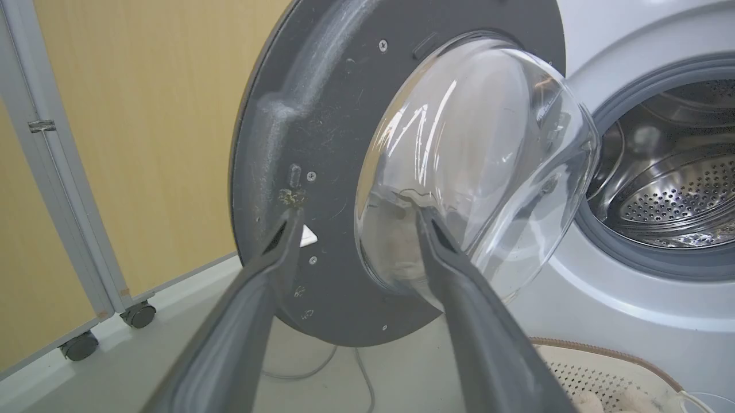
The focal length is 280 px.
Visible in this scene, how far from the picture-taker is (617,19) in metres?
0.37

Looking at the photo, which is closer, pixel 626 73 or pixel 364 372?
pixel 626 73

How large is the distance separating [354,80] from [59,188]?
630mm

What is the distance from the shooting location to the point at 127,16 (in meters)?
0.48

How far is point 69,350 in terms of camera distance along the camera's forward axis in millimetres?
562

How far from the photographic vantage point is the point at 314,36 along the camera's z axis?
188 mm

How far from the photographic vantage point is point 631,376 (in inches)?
19.22

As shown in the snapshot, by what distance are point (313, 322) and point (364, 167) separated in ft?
0.53

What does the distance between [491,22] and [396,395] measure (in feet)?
2.15

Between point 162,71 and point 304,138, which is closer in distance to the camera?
point 304,138

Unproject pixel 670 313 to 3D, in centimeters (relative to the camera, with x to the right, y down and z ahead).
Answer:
(52.8, 19.6, 45.2)

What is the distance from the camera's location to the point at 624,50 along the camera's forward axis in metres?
0.39

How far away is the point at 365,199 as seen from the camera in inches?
9.47

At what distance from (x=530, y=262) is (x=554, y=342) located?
331 mm

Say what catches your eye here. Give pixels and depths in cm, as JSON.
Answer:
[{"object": "door", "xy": [322, 125], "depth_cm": 19.9}]

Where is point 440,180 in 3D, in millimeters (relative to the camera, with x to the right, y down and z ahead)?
(61, -16, 229)

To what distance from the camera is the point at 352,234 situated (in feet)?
0.84

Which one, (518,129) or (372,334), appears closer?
(518,129)
